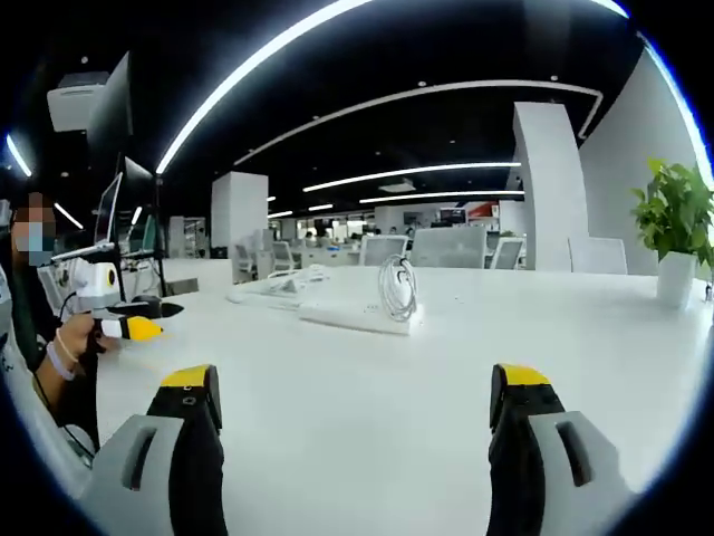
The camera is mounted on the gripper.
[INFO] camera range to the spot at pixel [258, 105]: 8 feet
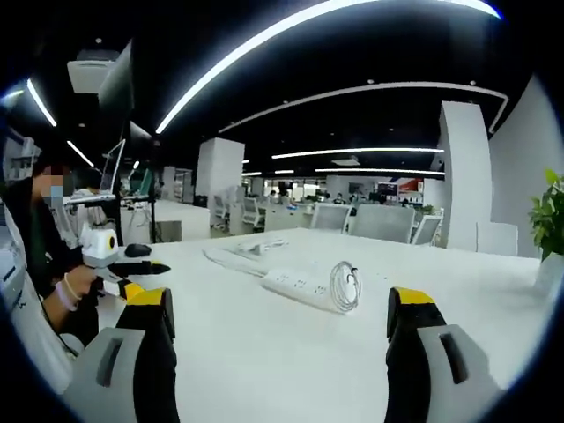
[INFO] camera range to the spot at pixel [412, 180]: 13 feet
